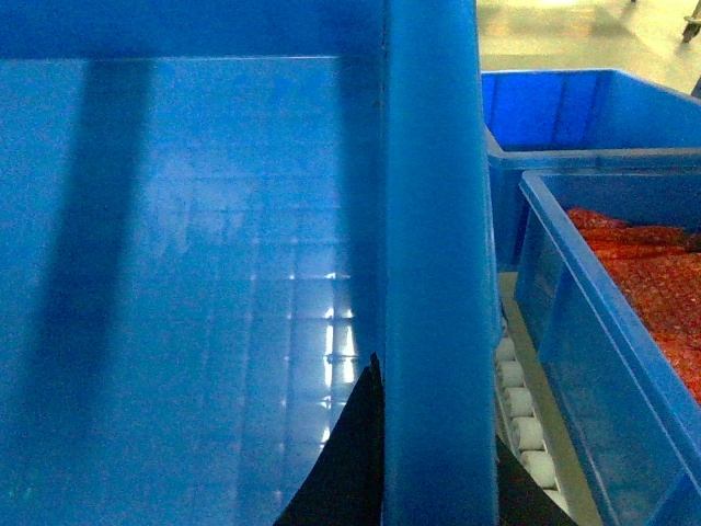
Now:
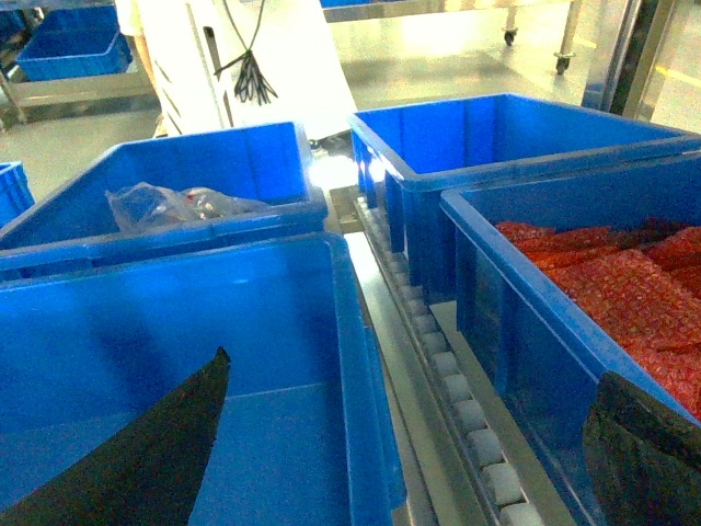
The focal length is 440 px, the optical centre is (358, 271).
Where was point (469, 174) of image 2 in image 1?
[553, 158]
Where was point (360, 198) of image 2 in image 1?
hidden
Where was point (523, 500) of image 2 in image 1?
[542, 449]
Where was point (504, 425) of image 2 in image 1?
[539, 388]
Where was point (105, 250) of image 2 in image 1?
hidden
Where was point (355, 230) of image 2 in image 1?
hidden
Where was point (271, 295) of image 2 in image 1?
hidden
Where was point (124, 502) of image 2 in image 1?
on the gripper
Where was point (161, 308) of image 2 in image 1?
hidden
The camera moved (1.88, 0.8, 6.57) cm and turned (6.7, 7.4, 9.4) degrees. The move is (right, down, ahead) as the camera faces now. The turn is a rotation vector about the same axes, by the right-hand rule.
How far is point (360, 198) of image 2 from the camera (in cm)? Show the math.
In image 1: hidden, so can't triangulate
Depth by eye ≈ 99.8 cm
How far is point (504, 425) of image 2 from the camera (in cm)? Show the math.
In image 1: (539, 388)
Lens distortion: small
Corrected for the turn = (539, 388) rotated by (-6.7, -7.4, -9.4) degrees = (501, 411)
Shift in y = 411 − 425 = -14 px
Pixels from centre = 411 − 271 = 140 px
Depth = (focal length × move down − pixels from centre × move ahead) ÷ shift = (440 × 0.8 − 140 × 6.57) ÷ (-14) = (352 − 919.8) ÷ (-14) = -567.8 ÷ (-14) = 40.6 cm
